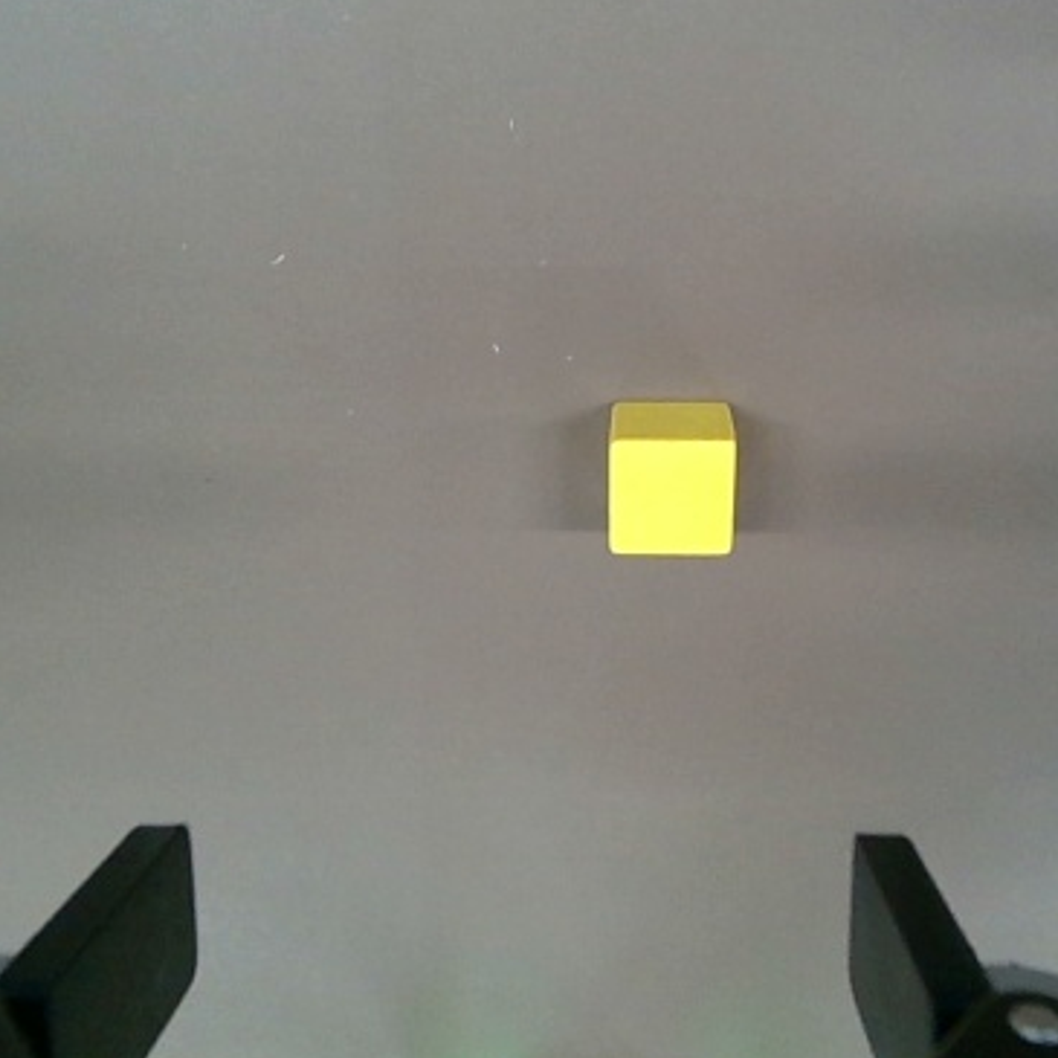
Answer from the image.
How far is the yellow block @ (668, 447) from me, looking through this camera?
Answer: 43.4 cm
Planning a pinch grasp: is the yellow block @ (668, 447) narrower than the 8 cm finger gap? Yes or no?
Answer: yes
